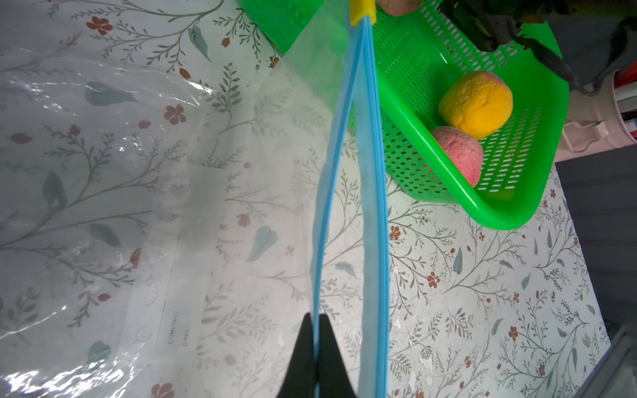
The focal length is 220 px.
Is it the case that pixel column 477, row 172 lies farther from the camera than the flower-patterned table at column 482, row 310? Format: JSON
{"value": false}
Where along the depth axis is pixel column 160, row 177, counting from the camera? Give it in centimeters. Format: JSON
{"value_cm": 17.7}
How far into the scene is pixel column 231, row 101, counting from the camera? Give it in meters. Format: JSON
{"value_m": 0.206}
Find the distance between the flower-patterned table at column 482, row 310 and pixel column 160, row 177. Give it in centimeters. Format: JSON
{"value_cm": 39.2}
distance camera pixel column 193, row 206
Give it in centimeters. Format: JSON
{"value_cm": 18.3}
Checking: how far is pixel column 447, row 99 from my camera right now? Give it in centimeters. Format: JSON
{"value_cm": 26.7}
